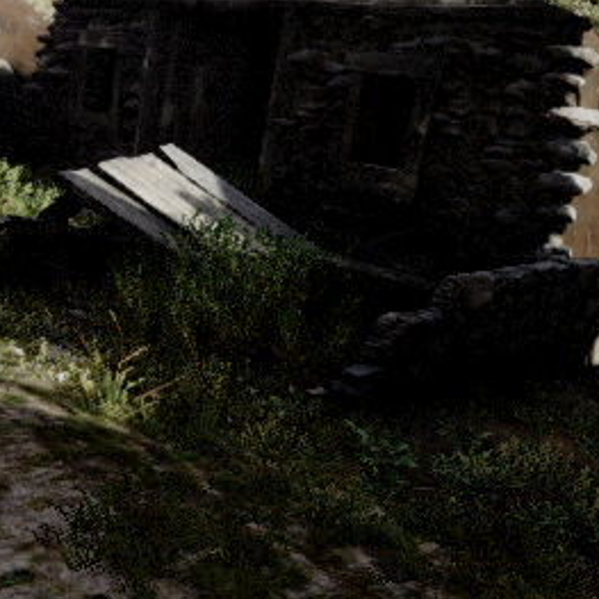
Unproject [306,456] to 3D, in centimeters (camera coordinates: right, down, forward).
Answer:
(3, 76, 335)

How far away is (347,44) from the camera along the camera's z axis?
8.23 meters

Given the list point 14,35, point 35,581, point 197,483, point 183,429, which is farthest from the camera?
point 14,35

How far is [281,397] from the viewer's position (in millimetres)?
4452

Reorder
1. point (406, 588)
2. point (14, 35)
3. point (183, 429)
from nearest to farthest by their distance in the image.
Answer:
point (406, 588) < point (183, 429) < point (14, 35)

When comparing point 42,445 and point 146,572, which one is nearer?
point 146,572

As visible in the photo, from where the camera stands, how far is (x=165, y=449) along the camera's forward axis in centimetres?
332

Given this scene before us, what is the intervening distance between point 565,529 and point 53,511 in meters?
2.33

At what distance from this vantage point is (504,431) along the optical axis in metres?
4.46

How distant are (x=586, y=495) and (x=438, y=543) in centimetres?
126

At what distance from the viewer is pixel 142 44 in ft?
35.6

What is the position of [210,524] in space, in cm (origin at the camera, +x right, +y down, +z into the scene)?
(-33, 86, 267)

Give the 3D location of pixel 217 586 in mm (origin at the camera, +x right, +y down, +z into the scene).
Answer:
(-277, 977, 2353)

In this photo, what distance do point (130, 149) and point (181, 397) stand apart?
7.98 metres

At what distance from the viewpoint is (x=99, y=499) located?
9.15 feet

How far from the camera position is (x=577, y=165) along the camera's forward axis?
6468 millimetres

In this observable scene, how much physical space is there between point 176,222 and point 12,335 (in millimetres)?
2259

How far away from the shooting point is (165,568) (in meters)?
2.33

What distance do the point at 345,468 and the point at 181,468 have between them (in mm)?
1018

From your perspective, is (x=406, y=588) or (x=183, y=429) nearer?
(x=406, y=588)

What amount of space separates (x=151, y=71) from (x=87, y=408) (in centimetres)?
789

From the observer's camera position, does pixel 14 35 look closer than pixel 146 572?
No

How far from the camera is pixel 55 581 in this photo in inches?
90.3
